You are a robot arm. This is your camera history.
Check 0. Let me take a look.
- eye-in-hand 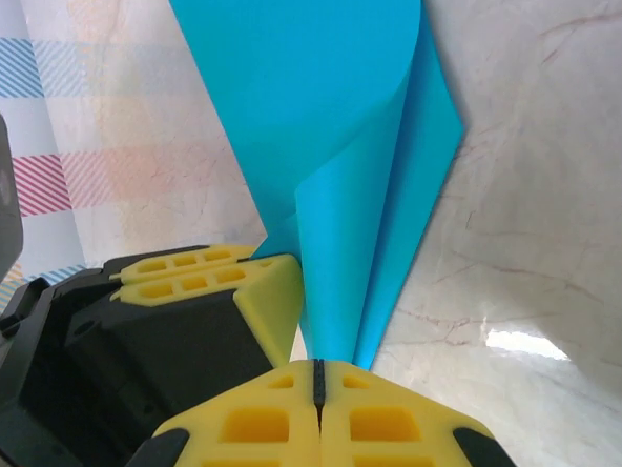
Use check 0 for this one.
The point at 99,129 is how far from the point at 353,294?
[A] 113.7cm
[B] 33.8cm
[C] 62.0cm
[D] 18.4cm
B
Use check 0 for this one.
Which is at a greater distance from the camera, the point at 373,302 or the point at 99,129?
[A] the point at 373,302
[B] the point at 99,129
B
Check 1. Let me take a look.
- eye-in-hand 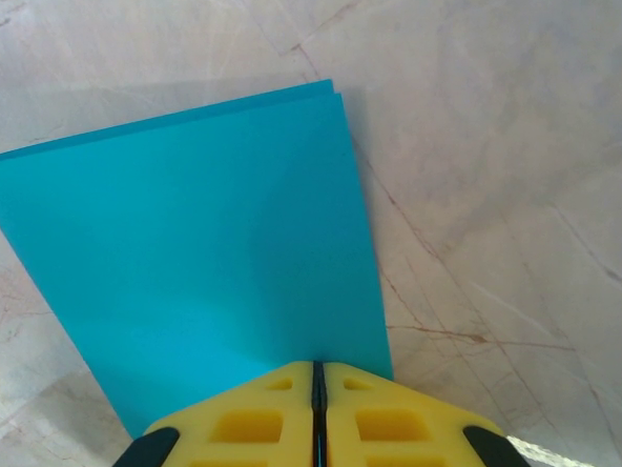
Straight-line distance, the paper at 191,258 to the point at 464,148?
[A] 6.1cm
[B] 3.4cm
A
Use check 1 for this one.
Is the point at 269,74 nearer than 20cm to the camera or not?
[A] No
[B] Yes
B
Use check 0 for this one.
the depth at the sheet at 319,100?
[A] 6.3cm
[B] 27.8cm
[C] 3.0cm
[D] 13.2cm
D
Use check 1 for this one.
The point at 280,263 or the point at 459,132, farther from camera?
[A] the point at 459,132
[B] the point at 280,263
B
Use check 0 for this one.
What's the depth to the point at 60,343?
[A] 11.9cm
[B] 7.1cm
A
